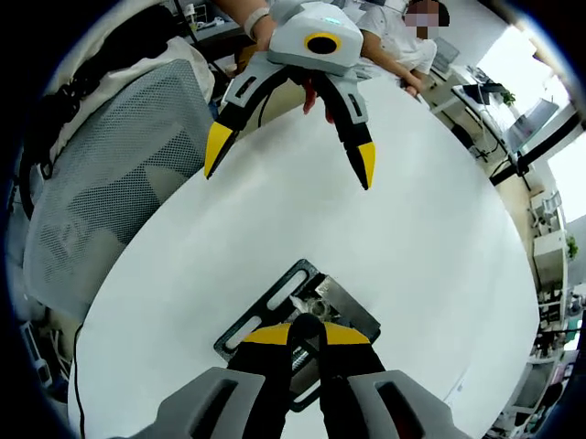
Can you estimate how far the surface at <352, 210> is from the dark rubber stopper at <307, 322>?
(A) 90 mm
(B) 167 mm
(B) 167 mm
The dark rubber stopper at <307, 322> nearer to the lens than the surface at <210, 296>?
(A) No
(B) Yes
(B) Yes
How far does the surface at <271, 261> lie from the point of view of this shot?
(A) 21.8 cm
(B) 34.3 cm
(A) 21.8 cm
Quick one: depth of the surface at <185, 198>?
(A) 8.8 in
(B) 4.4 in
(A) 8.8 in
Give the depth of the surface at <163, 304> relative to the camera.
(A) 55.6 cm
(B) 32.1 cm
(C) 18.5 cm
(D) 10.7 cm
(C) 18.5 cm
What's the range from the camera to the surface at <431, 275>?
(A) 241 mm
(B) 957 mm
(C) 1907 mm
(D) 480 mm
(A) 241 mm
